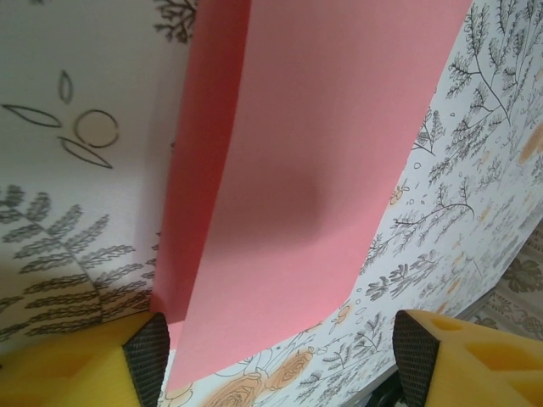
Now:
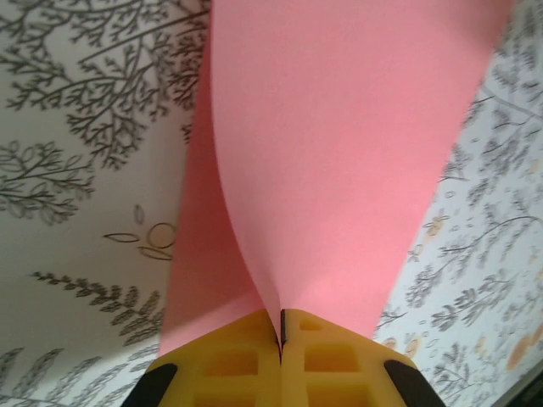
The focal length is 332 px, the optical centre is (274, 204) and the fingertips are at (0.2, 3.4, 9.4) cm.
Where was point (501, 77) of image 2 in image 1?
[491, 54]
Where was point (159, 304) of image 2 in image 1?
[79, 224]
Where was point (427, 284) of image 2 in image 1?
[372, 253]
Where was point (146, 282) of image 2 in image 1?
[64, 191]
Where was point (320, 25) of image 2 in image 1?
out of view
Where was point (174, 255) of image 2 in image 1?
[113, 162]
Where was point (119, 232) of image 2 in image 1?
[29, 107]
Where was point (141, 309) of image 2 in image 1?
[51, 226]
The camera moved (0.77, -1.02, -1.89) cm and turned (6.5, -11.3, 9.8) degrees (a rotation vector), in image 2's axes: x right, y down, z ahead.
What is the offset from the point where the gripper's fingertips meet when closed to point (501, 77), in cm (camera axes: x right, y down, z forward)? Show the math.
Same point in image 1: (491, 54)
Lens distortion: small
Without the rotation = (491, 54) rotated by (-6.5, 11.3, -9.8) degrees = (552, 35)
Disparity in x = 552 - 501 = 51 px
Pixels from centre = 552 - 274 = 278 px
Depth = (focal length * move right - pixels from centre * move ahead) / disparity = (332 * 0.77 - 278 * (-1.89)) / 51 = (255.64 - (-525.42)) / 51 = 781.06 / 51 = 15.3 cm
Right of the camera = (x - centre x) * depth / focal length = (501 - 274) * 15.3 / 332 = 10.5 cm
Down from the camera = (y - centre y) * depth / focal length = (77 - 204) * 15.3 / 332 = -5.9 cm
Offset = (right, down, depth) - fingertips = (10.5, -5.9, 15.3) - (0.2, 3.4, 9.4) = (10.3, -9.3, 5.9) cm
Between the fingers? no
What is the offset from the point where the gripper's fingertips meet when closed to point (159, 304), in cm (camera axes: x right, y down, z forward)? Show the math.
Same point in image 1: (79, 224)
Lens distortion: small
Without the rotation = (79, 224) rotated by (-6.5, 11.3, -9.8) degrees = (165, 284)
Disparity in y = 284 - 304 = -20 px
Pixels from centre = 284 - 204 = 80 px
Depth = (focal length * move down - pixels from centre * move ahead) / disparity = (332 * (-1.02) - 80 * (-1.89)) / (-20) = (-338.64 - (-151.2)) / (-20) = -187.44 / (-20) = 9.4 cm
Right of the camera = (x - centre x) * depth / focal length = (159 - 274) * 9.4 / 332 = -3.3 cm
Down from the camera = (y - centre y) * depth / focal length = (304 - 204) * 9.4 / 332 = 2.8 cm
Offset = (right, down, depth) - fingertips = (-3.3, 2.8, 9.4) - (0.2, 3.4, 9.4) = (-3.5, -0.6, 0.0) cm
Between the fingers? maybe
